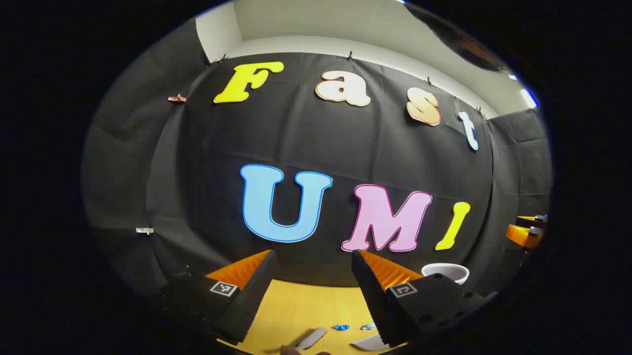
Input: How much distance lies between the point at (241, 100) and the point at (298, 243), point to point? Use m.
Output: about 0.657 meters
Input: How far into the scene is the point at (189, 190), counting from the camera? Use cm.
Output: about 48.4 centimeters
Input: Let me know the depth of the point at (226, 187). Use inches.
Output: about 19.3 inches
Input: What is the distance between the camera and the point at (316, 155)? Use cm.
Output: about 50.4 centimeters
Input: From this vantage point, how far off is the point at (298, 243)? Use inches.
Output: about 19.4 inches
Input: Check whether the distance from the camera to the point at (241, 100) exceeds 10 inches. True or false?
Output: true
